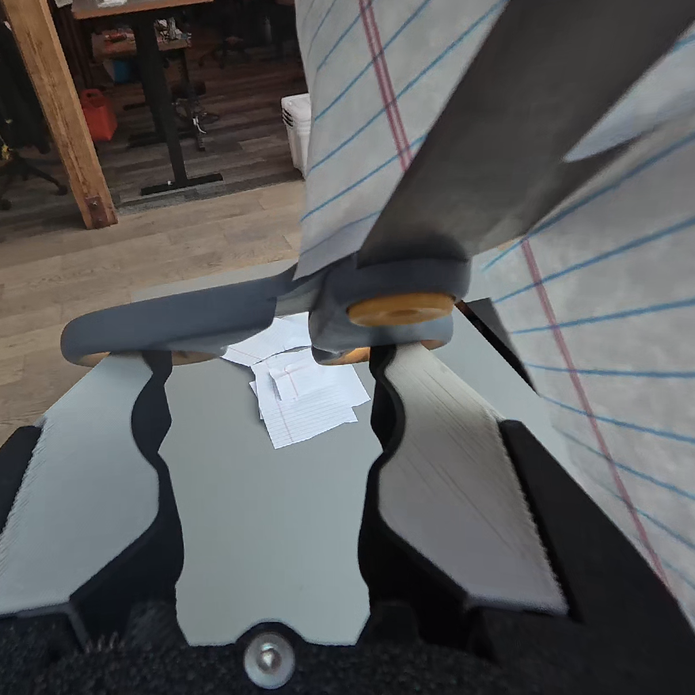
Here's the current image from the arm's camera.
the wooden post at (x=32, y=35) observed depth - 78.4 inches
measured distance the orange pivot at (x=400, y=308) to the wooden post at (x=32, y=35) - 110.9 inches
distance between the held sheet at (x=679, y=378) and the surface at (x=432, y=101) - 1.9 inches
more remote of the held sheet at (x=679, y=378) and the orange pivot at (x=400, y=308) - the orange pivot
